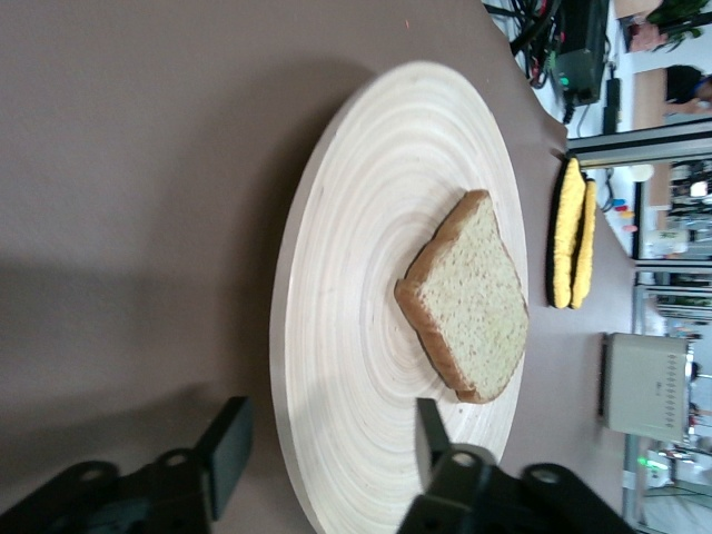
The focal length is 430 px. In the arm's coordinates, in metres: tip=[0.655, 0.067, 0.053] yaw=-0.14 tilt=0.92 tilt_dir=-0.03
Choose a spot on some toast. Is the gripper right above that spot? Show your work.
Toast: pixel (467, 295)
Spot straight below the gripper: (303, 426)
Gap right in the picture ≈ 0.171 m
Gap up in the picture ≈ 0.043 m
Picture right, in the arm's axes = (cos(yaw), sin(yaw)) = (cos(-0.14), sin(-0.14)) = (0.990, -0.140)
Picture up, in the arm's axes = (-sin(yaw), cos(yaw)) = (0.140, 0.990)
Move = gap right · picture right + gap up · picture up = 0.171 · (0.990, -0.140) + 0.043 · (0.140, 0.990) = (0.175, 0.019) m
New position = tip + move = (0.655, 0.067) + (0.175, 0.019) = (0.830, 0.086) m
Distance to move = √(0.175² + 0.019²) = 0.176 m
Lined up (within 0.02 m)? 0.176 ≥ 0.02, so no
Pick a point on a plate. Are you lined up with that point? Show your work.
Plate: pixel (367, 223)
Spot straight below the gripper: (303, 426)
Gap right in the picture ≈ 0.072 m
Gap up in the picture ≈ 0.089 m
Picture right, in the arm's axes = (cos(yaw), sin(yaw)) = (cos(-0.14), sin(-0.14)) = (0.990, -0.140)
Picture up, in the arm's axes = (-sin(yaw), cos(yaw)) = (0.140, 0.990)
Move = gap right · picture right + gap up · picture up = 0.072 · (0.990, -0.140) + 0.089 · (0.140, 0.990) = (0.084, 0.078) m
New position = tip + move = (0.655, 0.067) + (0.084, 0.078) = (0.739, 0.145) m
Distance to move = √(0.084² + 0.078²) = 0.115 m
Lined up (within 0.02 m)? 0.115 ≥ 0.02, so no
